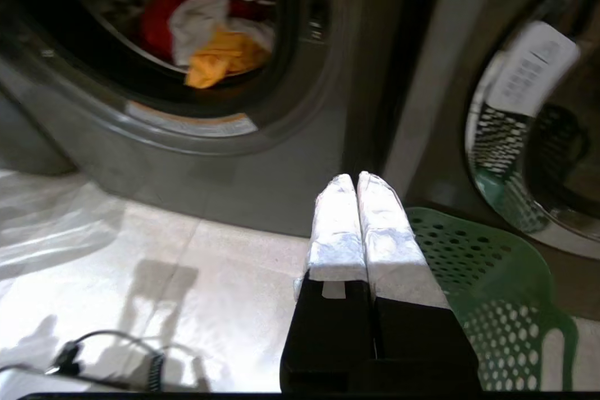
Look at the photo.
the taped white PULL label seen at (542, 53) longest visible dimension: 93mm
the taped white PULL label seen at (542, 53) real width: 55mm
